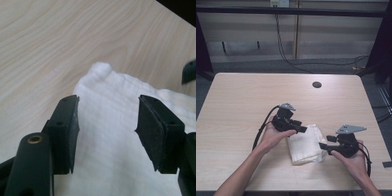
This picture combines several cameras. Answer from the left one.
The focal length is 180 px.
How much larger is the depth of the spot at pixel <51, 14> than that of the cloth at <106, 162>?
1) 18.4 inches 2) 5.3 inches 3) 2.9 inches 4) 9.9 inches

3)

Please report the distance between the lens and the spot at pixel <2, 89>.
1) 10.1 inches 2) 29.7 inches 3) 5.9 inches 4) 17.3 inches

3)

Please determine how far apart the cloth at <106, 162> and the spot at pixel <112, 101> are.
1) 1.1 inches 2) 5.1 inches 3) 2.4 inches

3)

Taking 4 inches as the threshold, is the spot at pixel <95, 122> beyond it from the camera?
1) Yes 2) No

1)

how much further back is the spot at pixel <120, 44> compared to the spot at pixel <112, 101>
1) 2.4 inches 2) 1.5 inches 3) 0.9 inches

1)

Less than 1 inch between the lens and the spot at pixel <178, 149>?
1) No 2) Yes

1)

